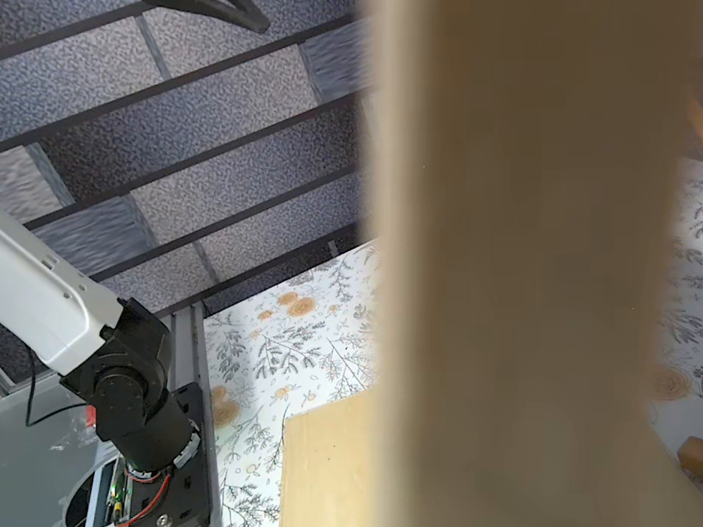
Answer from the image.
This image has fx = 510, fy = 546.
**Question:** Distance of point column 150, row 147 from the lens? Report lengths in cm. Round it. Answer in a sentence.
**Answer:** The camera sees point column 150, row 147 at a depth of 72 centimeters.

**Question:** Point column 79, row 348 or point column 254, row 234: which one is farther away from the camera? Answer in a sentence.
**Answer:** Checking point column 79, row 348 against point column 254, row 234, the farther from the camera turns out to be point column 254, row 234.

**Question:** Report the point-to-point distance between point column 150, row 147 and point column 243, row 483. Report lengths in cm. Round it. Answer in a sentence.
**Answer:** The distance separating point column 150, row 147 and point column 243, row 483 is roughly 46 centimeters.

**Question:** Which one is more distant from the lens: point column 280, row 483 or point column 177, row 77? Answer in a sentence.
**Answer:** Of point column 280, row 483 and point column 177, row 77, the camera is farther from point column 177, row 77.

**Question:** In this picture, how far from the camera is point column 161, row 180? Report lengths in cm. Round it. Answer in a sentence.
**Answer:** Along the camera's viewing axis, point column 161, row 180 is 74 centimeters out.

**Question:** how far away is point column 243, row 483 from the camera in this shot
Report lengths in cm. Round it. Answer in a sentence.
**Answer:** Along the camera's viewing axis, point column 243, row 483 is 45 centimeters out.

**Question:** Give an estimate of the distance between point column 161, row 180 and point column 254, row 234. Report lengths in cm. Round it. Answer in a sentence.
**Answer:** Point column 161, row 180 and point column 254, row 234 are 15 centimeters apart.

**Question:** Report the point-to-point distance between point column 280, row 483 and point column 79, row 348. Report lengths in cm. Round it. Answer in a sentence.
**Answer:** Measured in 3D, the distance from point column 280, row 483 to point column 79, row 348 is 19 centimeters.

